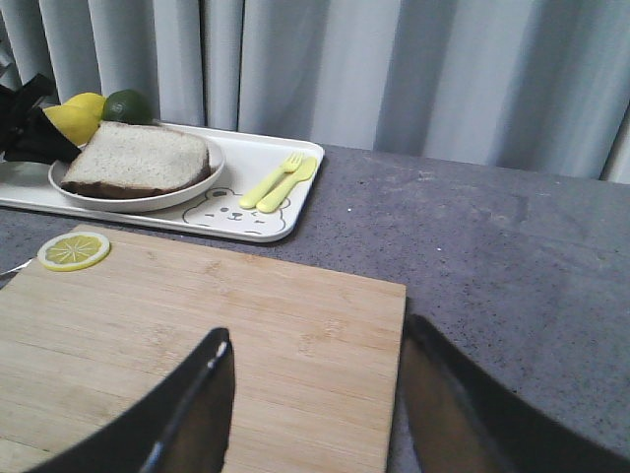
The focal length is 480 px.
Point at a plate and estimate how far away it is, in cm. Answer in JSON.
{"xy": [123, 206], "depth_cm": 51.0}
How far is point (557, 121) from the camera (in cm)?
70.2
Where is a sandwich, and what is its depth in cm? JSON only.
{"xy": [130, 162], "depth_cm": 53.0}
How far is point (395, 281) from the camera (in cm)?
46.2
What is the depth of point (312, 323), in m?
0.382
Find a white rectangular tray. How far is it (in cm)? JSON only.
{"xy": [213, 214], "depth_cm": 53.8}
